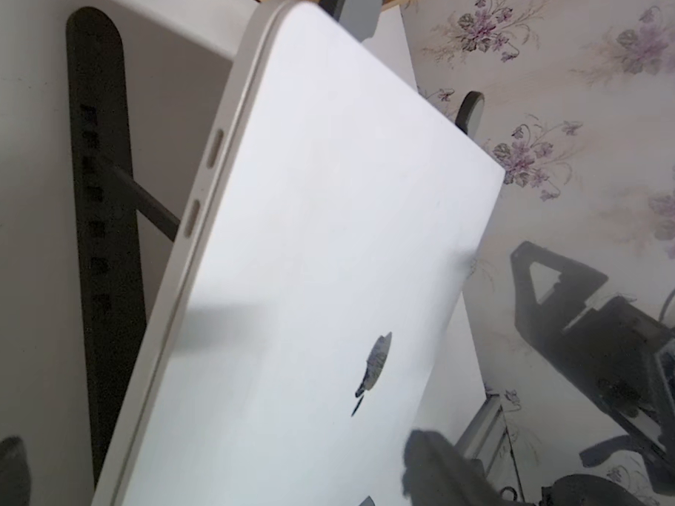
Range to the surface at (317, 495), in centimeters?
25.2

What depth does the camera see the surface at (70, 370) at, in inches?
7.0

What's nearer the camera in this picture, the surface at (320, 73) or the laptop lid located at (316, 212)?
surface at (320, 73)

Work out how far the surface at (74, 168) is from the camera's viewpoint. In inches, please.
7.2

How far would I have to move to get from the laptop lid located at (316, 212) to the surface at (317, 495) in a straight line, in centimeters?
15.7

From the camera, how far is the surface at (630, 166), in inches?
30.8

